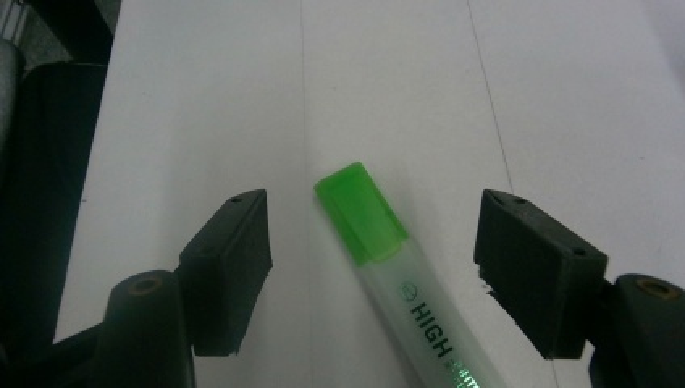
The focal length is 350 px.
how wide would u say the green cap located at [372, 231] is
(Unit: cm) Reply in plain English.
The physical width of the green cap located at [372, 231] comes out to 2.2 centimeters.
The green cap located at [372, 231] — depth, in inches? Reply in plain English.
The camera sees the green cap located at [372, 231] at a depth of 5.4 inches.
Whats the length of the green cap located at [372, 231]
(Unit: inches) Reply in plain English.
From one end to the other, the green cap located at [372, 231] is roughly 1.6 inches.
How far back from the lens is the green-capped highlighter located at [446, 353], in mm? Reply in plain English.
The green-capped highlighter located at [446, 353] is at a depth of 123 millimeters.
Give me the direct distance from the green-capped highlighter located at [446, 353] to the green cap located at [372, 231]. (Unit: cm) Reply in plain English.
A straight line from the green-capped highlighter located at [446, 353] to the green cap located at [372, 231] would be 5.0 centimeters long.
